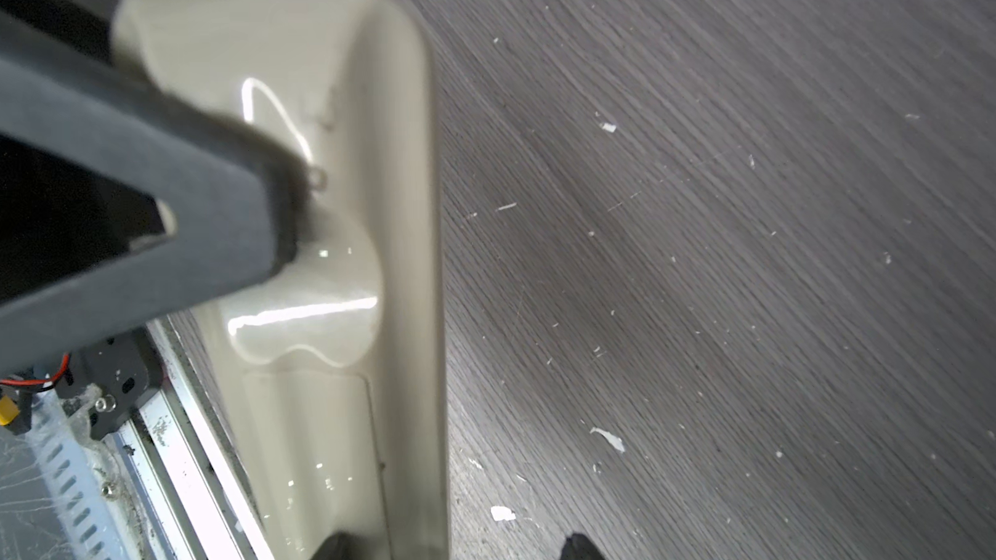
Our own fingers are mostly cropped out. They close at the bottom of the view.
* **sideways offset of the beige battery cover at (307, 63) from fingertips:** left 2 centimetres
